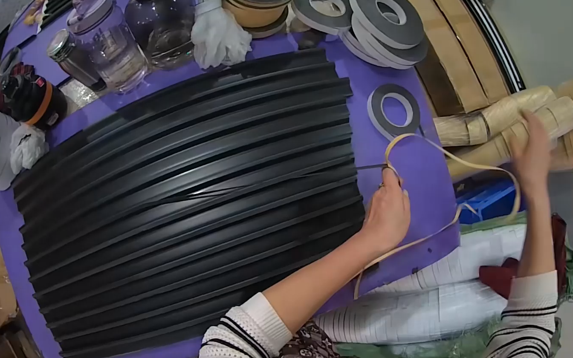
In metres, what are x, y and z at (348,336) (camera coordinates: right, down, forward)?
(0.235, 0.592, 0.845)

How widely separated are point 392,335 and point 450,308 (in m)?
0.234

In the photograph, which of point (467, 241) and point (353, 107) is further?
point (467, 241)

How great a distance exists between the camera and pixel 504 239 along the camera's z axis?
604mm

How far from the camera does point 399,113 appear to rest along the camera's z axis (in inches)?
20.95

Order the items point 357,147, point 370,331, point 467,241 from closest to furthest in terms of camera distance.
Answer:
point 357,147 < point 467,241 < point 370,331

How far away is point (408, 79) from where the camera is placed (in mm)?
554

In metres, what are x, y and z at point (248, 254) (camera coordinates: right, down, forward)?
(-0.067, 0.131, 0.446)

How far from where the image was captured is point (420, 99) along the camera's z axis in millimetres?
561

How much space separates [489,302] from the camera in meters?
0.610

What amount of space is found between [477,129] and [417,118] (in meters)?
0.681

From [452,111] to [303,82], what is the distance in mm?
878

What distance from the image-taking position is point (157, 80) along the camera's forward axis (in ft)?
1.546

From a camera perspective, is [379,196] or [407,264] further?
[407,264]

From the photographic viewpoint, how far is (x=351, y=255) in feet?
0.944

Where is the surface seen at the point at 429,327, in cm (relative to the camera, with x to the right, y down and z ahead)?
(49.3, 49.3, 69.5)

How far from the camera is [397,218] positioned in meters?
0.299

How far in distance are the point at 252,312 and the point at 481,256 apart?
2.533ft

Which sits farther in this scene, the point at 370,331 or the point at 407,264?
the point at 370,331

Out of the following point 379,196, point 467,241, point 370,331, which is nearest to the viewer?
point 379,196

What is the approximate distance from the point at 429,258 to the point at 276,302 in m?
0.439

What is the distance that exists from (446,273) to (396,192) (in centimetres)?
65.4

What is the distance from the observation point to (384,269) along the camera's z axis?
0.516 metres
